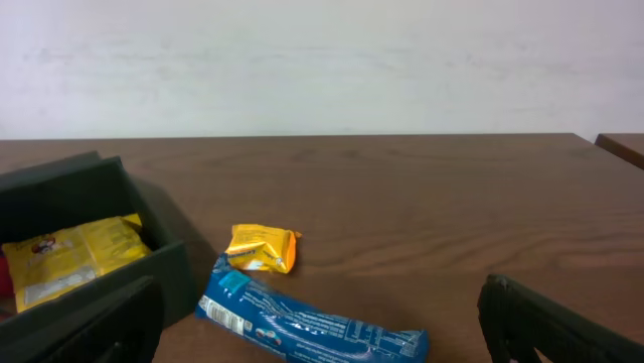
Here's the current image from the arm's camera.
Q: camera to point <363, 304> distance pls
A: 289 mm
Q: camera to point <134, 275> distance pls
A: 223 mm
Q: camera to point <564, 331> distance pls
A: 64 mm
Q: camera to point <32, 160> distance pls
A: 513 mm
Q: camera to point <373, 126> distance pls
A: 613 mm
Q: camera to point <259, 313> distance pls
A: 235 mm
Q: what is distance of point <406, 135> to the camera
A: 613 mm
